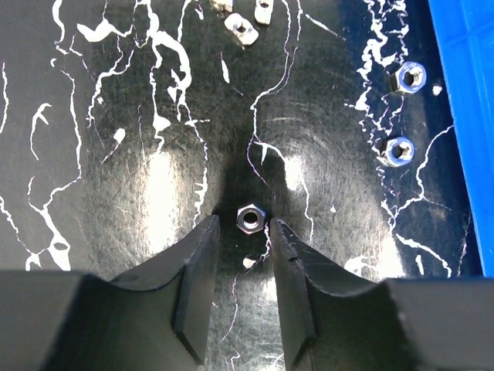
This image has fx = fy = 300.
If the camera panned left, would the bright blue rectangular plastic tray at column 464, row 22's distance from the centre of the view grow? yes
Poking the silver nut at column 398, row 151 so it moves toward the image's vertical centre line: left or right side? right
